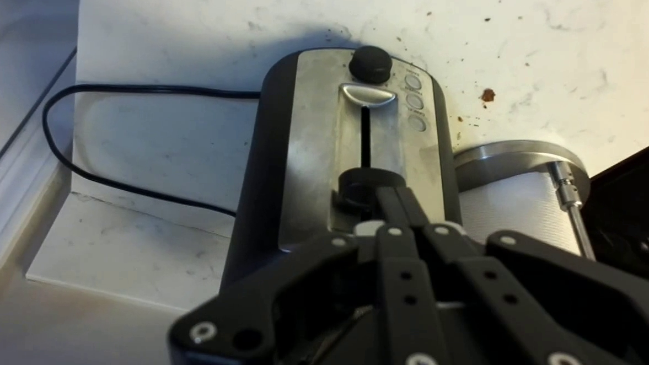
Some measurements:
distance camera the round black knob located at x=371, y=65 Answer: Its depth is about 10.1 inches.
Tell me: the point at x=7, y=235 or the point at x=5, y=3, which is nearer the camera? Answer: Closer: the point at x=7, y=235
What's the z-distance of the point at x=647, y=270 from the camera? Answer: The point at x=647, y=270 sits about 37.5 inches away.
